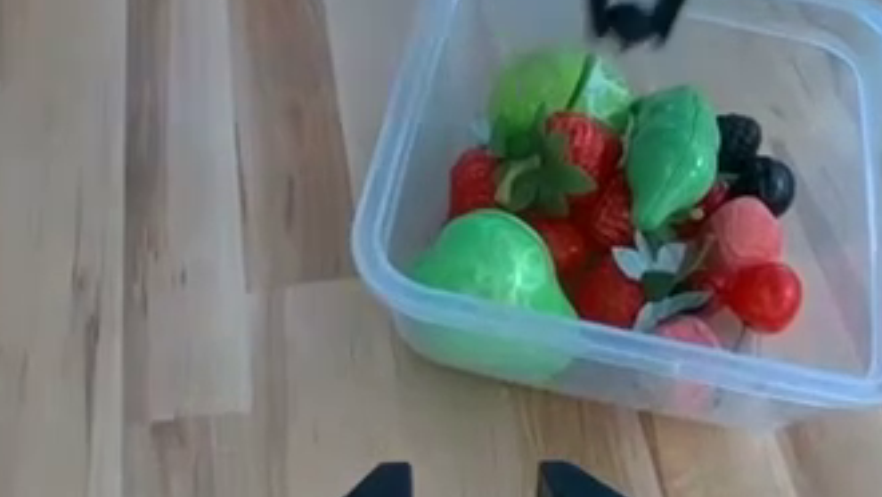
- Seen from the reverse side of a transparent slide of this photo, which side of the strawberry located at (567, 244) is the red berry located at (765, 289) on: left or right?
- Left
- If the wrist rolled 180 degrees so the camera is upside down, would the strawberry located at (567, 244) show up to the right or left of the red berry?
- Right
